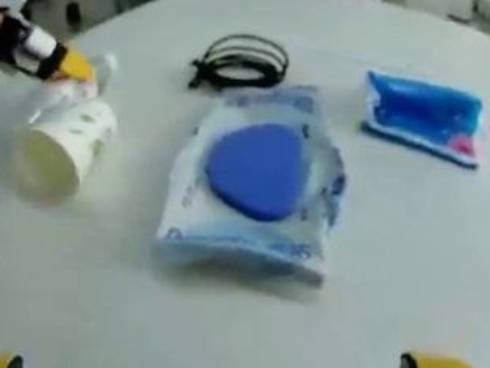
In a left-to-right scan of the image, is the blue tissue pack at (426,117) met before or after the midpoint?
After
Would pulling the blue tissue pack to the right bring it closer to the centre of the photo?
No
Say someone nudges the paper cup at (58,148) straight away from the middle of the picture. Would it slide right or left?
Left
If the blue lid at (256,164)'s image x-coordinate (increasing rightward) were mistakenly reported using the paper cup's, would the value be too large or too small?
Too small
